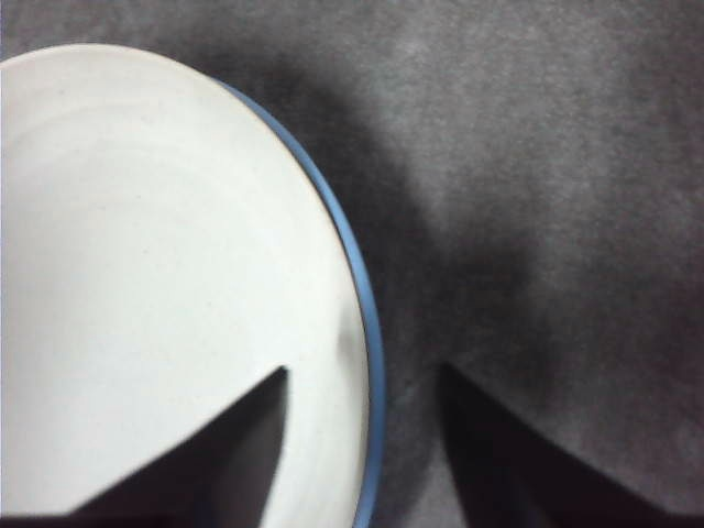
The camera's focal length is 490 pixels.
Question: Does the gap between the lens and the white plate located at (143, 253) exceed 10 inches?
A: No B: Yes
Answer: A

Question: Give the depth of pixel (51, 210) relative to the camera.
A: 13.3 inches B: 7.4 inches C: 4.1 inches
Answer: B

Question: How far is pixel (142, 417) beyond the desk located at (528, 165) as seen from the camera?
A: 2.3 inches B: 1.5 inches
Answer: B

Question: Compute the depth of pixel (442, 417) in camera coordinates.
A: 4.5 inches B: 7.7 inches
Answer: A

Question: How far is pixel (23, 469) from me, looking through this camera?
A: 3.5 inches B: 1.7 inches C: 7.3 inches D: 0.8 inches
Answer: C

Question: How far is pixel (509, 293) from where the picture was taken?
A: 5.1 inches B: 22.2 inches C: 10.7 inches
Answer: A

Question: How far is pixel (641, 149) from me, looking through this camera?
A: 9.5 inches B: 4.8 inches
Answer: B

